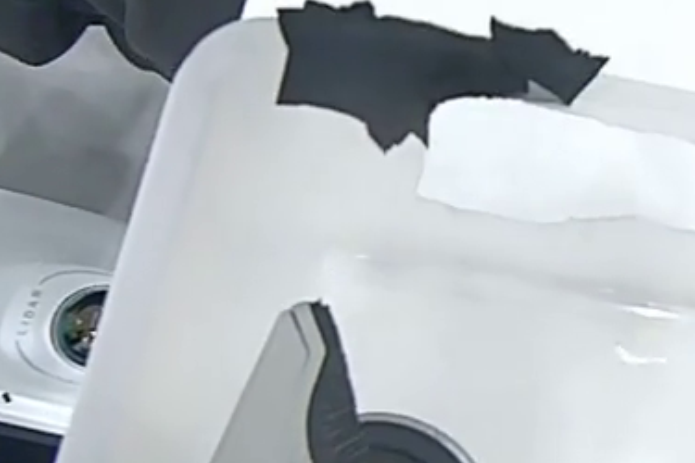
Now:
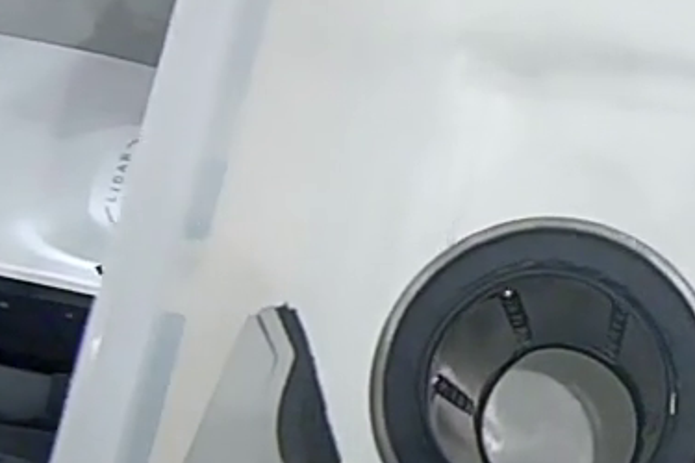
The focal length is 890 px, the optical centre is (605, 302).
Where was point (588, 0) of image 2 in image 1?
[428, 223]
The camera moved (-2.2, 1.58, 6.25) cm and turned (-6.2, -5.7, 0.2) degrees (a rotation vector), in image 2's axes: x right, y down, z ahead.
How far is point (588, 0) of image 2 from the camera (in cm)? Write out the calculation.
Match in image 1: (428, 223)
Lens distortion: small
Without the rotation = (428, 223) rotated by (6.2, 5.7, -0.2) degrees = (516, 127)
Shift in y = 127 − 0 = 127 px
Pixels from centre = 127 − 302 = -175 px
Depth = (focal length × move down − pixels from centre × move ahead) ÷ shift = (890 × 1.58 − (-175) × 6.25) ÷ 127 = (1406.2 − (-1093.75)) ÷ 127 = 2499.95 ÷ 127 = 19.7 cm
